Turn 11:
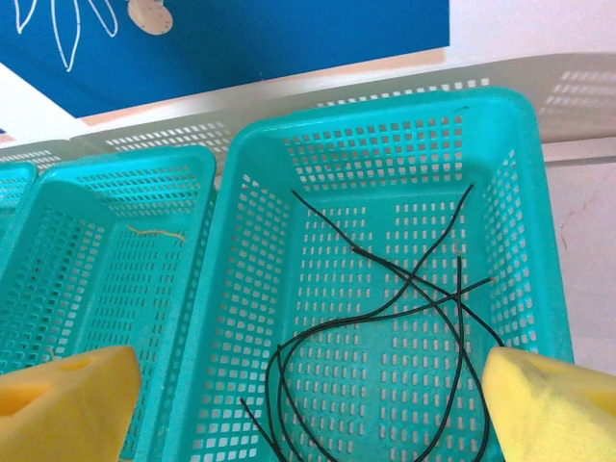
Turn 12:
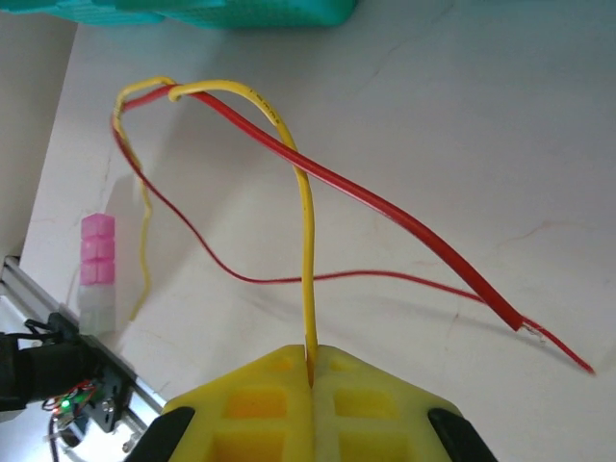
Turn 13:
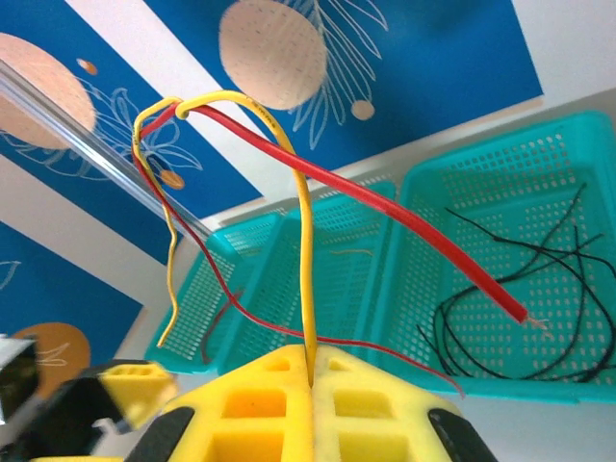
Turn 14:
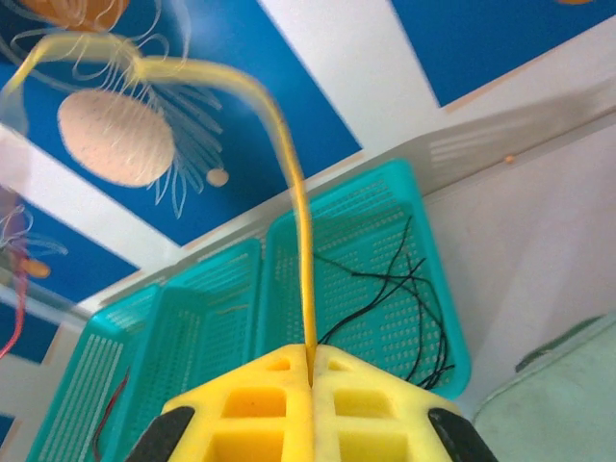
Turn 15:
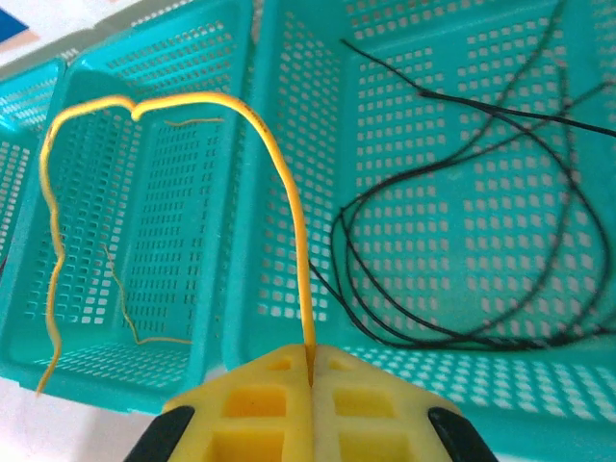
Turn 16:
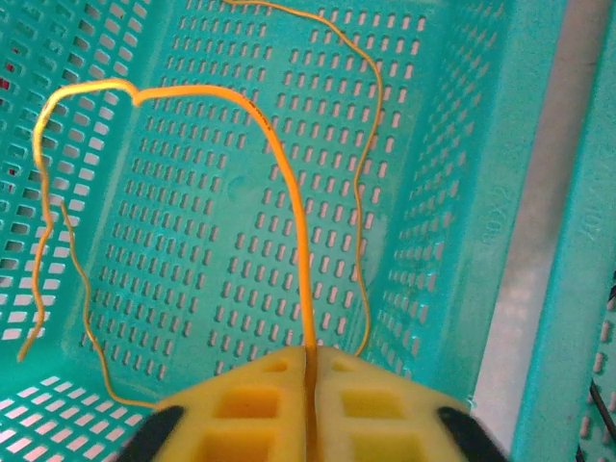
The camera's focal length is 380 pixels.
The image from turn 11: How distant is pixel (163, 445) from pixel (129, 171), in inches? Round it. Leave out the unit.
11

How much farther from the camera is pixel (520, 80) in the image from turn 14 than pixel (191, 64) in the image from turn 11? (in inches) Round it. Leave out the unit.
6

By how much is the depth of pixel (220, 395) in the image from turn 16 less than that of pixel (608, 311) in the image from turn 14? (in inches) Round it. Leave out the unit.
13

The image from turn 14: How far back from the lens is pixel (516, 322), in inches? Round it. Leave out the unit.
17

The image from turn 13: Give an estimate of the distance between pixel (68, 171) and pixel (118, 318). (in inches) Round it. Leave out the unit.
13

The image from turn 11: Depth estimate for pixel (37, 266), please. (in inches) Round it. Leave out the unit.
18

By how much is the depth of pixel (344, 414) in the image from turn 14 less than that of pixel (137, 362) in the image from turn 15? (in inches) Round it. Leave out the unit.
10

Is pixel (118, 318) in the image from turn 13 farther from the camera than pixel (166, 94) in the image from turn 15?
yes

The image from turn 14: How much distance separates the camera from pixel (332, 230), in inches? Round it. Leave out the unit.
26

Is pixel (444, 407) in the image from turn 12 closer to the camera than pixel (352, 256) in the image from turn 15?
yes

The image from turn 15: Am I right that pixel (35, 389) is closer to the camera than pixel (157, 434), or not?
no

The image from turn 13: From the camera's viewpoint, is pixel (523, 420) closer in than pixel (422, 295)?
yes

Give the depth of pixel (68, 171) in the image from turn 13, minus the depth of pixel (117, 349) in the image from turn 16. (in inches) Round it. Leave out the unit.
22

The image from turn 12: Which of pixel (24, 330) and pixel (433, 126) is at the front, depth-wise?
pixel (433, 126)

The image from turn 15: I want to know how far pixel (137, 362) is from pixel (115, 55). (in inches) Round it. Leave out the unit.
13

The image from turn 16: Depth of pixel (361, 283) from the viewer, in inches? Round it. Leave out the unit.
8

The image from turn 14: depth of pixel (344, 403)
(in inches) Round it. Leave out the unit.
3

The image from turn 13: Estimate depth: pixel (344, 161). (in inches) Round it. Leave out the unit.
27

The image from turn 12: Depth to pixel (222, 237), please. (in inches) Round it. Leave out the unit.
14

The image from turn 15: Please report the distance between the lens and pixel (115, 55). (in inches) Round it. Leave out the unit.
16

